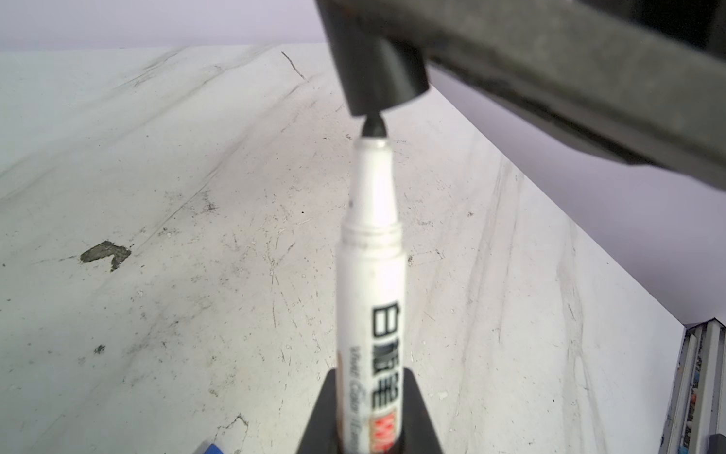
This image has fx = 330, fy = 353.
Please tell me the depth of the point at (494, 351) as seen from the camera. Give it in centimetres.
34.7 centimetres.
From this vantage point, how far off is the point at (284, 279)? Give it in centimetres.
31.4 centimetres.
What is the distance between the camera and the point at (577, 328)? Give it in centimetres.
40.4 centimetres.
What is the depth value of the point at (390, 429)? Give it in centimetres.
6.3 centimetres.
